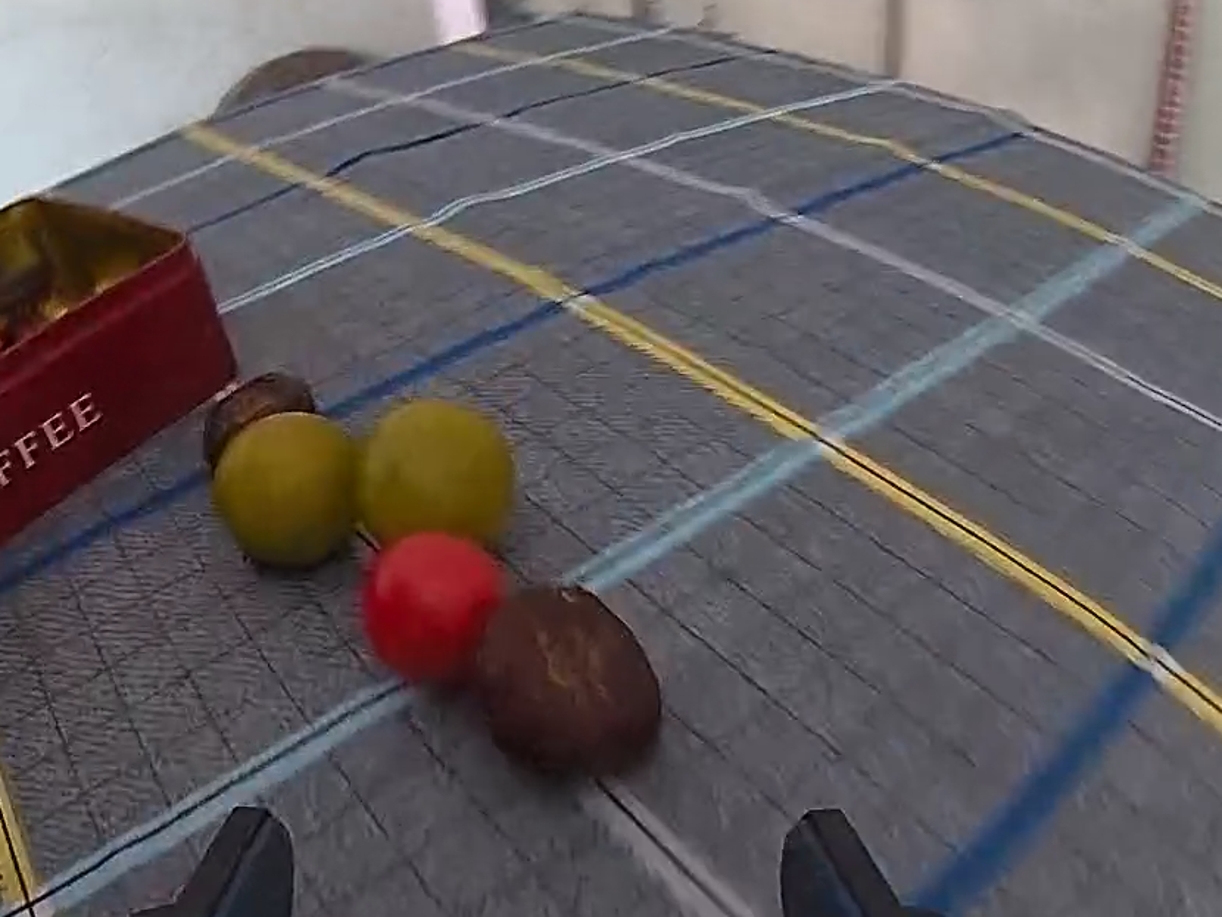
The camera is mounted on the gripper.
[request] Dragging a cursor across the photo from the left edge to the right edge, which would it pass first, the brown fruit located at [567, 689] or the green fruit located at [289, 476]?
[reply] the green fruit
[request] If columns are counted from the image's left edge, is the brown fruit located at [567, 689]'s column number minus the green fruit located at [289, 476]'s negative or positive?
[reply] positive
